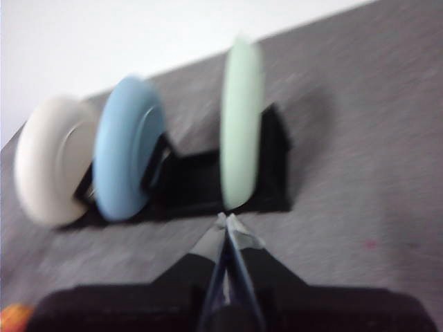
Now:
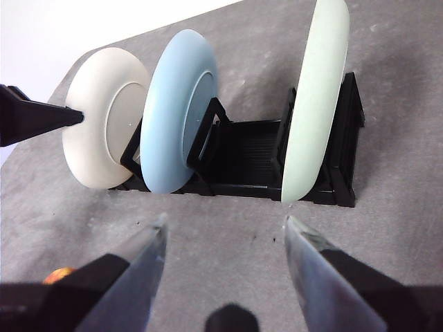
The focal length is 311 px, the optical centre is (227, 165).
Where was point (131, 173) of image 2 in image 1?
[86, 209]
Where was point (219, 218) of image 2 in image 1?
[174, 241]
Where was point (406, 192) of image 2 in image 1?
[330, 193]
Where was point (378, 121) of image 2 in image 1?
[302, 144]
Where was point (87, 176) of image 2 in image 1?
[40, 209]
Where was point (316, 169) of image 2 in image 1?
[254, 171]
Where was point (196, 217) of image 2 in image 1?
[151, 244]
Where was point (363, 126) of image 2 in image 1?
[290, 148]
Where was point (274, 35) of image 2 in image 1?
[213, 87]
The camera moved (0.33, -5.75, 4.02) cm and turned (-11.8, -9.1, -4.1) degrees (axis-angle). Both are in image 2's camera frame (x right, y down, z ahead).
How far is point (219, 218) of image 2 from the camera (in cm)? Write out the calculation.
Same point in image 1: (174, 241)
Lens distortion: small
Without the rotation = (174, 241) rotated by (11.8, 9.1, 4.1) degrees = (222, 173)
Disparity in y = 173 - 218 = -45 px
Pixels from centre = 173 - 165 = 8 px
Depth = (focal length * move down - pixels from centre * move ahead) / disparity = (311 * (-5.75) - 8 * 4.02) / (-45) = (-1788.25 - 32.16) / (-45) = -1820.41 / (-45) = 40.5 cm
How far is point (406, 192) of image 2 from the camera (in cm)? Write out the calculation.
Same point in image 1: (330, 193)
Lens distortion: small
Without the rotation = (330, 193) rotated by (11.8, 9.1, 4.1) degrees = (388, 138)
Disparity in y = 138 - 192 = -54 px
Pixels from centre = 138 - 165 = -27 px
Depth = (focal length * move down - pixels from centre * move ahead) / disparity = (311 * (-5.75) - (-27) * 4.02) / (-54) = (-1788.25 - (-108.54)) / (-54) = -1679.71 / (-54) = 31.1 cm
